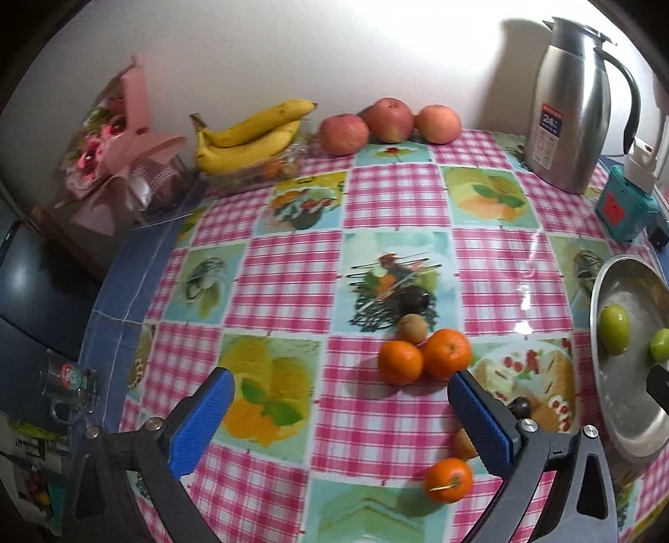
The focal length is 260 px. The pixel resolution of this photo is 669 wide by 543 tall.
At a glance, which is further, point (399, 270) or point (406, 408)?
point (399, 270)

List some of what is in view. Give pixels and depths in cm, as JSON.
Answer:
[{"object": "small brown fruit", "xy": [412, 328], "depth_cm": 19.8}]

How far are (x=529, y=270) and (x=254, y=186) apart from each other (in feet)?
1.339

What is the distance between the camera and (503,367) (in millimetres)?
182

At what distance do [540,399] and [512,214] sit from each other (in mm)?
209

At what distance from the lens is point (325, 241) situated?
0.289 m

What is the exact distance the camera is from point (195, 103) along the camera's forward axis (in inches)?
13.76

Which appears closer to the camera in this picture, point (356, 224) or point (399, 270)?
point (399, 270)

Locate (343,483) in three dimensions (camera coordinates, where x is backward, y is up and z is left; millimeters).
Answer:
(-167, -153, -3)

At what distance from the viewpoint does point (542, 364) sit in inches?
6.70

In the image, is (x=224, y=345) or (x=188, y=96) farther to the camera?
(x=188, y=96)

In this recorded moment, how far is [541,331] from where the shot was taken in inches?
7.21

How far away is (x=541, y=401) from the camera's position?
6.15 inches

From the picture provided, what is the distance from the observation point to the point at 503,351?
187 millimetres

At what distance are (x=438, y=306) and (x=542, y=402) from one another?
0.447 ft

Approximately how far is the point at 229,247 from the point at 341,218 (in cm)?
15.7

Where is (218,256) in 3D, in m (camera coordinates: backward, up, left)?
(-0.324, 0.052, 0.165)

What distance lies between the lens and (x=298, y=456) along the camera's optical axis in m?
0.186
